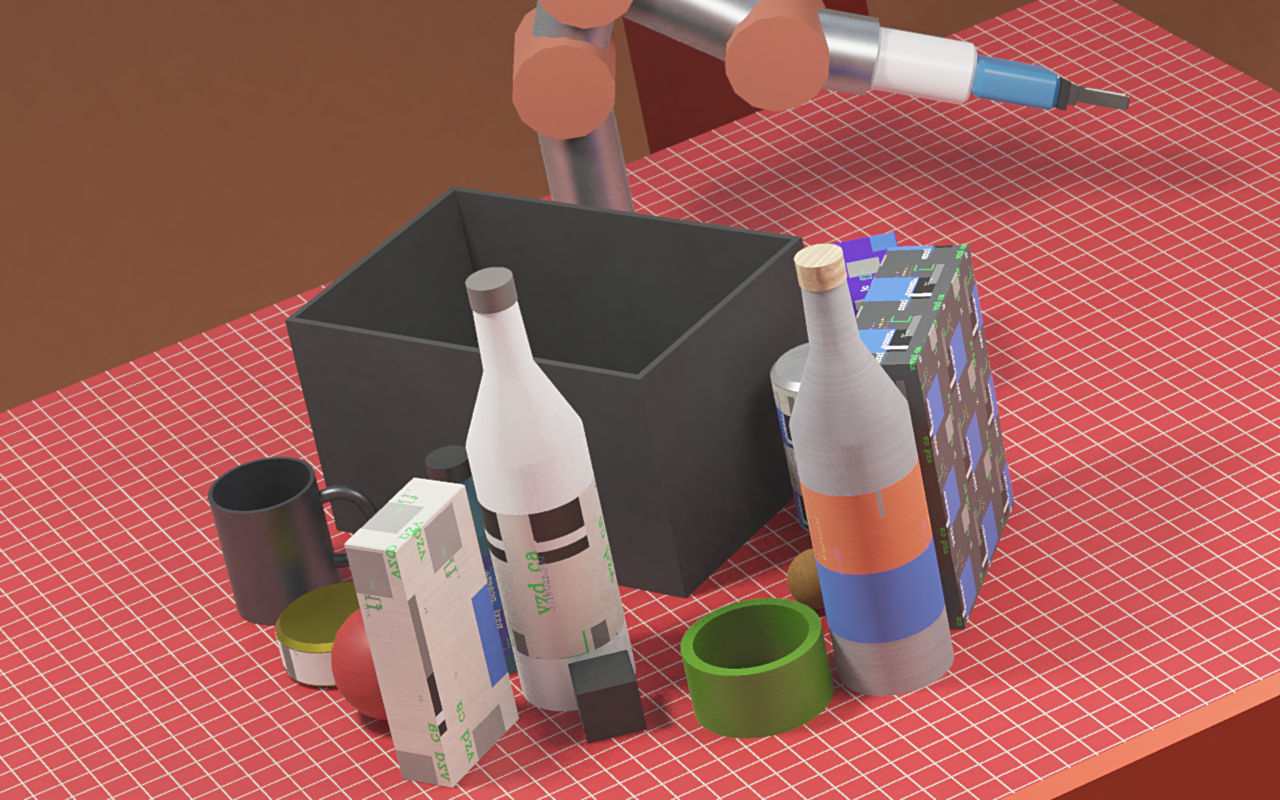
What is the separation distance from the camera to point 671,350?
3373 millimetres

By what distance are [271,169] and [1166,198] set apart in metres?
2.228

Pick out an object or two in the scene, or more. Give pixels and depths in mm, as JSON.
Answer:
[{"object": "bottle", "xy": [864, 499], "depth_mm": 3204}, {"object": "cube", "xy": [607, 696], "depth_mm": 3275}]

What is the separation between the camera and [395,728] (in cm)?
327.3

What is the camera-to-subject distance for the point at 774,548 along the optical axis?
11.360ft

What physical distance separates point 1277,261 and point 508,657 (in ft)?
2.238

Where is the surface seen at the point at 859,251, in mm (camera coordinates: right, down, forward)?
(154, -104, 3601)

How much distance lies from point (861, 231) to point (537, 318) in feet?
1.020

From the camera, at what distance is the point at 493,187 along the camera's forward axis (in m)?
5.724

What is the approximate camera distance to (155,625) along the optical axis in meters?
3.526

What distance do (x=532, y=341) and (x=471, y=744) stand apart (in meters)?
0.471

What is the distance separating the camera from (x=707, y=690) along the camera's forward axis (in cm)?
325.6

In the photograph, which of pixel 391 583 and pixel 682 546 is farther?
pixel 682 546

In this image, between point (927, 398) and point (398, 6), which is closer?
point (927, 398)

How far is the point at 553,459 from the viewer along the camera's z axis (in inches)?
127.75

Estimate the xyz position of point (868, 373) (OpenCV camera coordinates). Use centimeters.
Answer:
(14.2, -1.7, 318.8)

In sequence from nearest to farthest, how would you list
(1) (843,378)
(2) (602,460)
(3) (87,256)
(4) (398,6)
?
1. (1) (843,378)
2. (2) (602,460)
3. (3) (87,256)
4. (4) (398,6)

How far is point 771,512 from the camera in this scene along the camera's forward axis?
11.474 ft
